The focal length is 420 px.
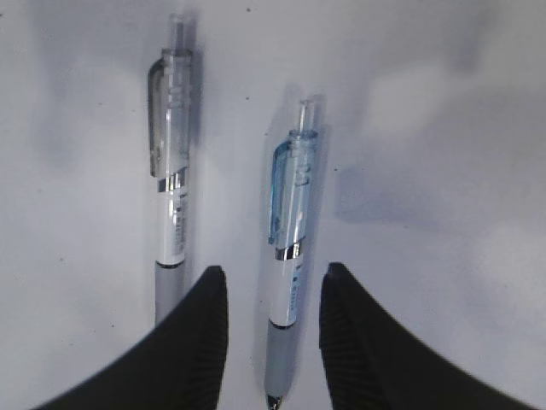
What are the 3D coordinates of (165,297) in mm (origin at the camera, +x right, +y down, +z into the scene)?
(-47, 47, 180)

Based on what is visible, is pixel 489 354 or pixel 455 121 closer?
pixel 455 121

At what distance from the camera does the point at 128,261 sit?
7.24 inches

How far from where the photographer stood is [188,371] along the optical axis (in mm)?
68

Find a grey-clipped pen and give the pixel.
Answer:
[171,189]

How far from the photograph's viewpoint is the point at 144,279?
0.187 m

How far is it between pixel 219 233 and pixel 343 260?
5.4 centimetres

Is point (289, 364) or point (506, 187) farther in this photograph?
point (289, 364)

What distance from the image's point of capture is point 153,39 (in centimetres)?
15.0

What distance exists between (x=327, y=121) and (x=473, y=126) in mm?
53

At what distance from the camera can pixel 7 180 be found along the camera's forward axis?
174mm

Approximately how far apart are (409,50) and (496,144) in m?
0.048

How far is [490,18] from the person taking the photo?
14.1cm

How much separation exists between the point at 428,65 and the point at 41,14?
13.8 centimetres

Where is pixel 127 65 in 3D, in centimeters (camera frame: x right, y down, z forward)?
(-5.4, -4.5, 15.4)

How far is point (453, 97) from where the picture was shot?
0.496 feet

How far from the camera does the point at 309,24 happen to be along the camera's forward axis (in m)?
0.145

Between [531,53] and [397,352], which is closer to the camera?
[397,352]

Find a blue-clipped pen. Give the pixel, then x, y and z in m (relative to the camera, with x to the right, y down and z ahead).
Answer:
(290,248), at (0.006, 0.024, 0.166)
